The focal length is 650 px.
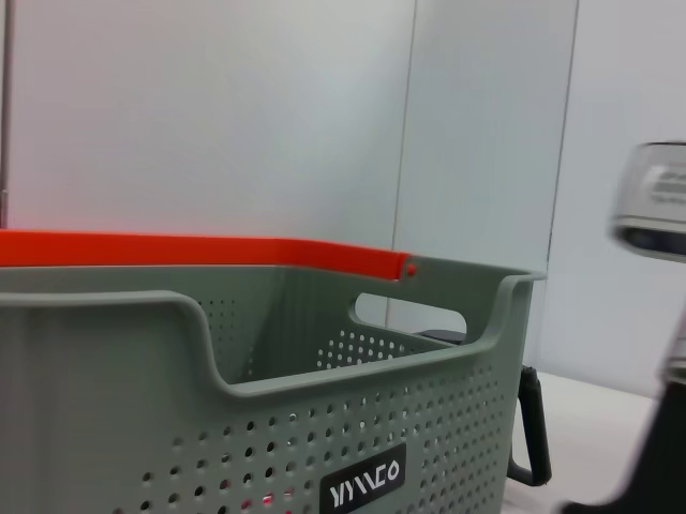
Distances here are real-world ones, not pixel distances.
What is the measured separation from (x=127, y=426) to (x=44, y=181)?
0.275m

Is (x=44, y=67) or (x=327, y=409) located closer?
(x=327, y=409)

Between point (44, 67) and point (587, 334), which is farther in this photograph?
point (587, 334)

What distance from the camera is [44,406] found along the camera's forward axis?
19.5 centimetres

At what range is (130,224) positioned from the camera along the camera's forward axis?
1.582 feet

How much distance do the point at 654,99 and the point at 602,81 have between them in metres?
0.076

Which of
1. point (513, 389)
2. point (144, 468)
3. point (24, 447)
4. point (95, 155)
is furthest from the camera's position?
point (95, 155)

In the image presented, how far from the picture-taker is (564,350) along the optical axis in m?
0.962

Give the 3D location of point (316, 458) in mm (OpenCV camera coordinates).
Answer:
(-8, 83, 273)

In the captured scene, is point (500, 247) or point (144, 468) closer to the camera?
point (144, 468)

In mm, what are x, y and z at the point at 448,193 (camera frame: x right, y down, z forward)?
(133, -81, 773)

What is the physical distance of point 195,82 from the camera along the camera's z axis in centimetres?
50.7

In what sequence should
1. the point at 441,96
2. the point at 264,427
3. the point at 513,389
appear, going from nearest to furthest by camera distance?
the point at 264,427 → the point at 513,389 → the point at 441,96

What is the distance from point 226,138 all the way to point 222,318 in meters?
0.148

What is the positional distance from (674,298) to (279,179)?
1.899ft

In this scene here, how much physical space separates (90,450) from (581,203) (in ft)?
2.819

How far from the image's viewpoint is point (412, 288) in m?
0.503

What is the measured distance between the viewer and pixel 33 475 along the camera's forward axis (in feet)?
0.646

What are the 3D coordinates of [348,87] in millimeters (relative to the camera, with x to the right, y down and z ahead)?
(12, -169, 631)

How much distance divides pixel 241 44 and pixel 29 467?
41.4cm

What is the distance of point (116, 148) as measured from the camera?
18.39 inches

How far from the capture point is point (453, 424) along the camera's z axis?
347 mm

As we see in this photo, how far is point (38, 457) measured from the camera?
0.197 metres
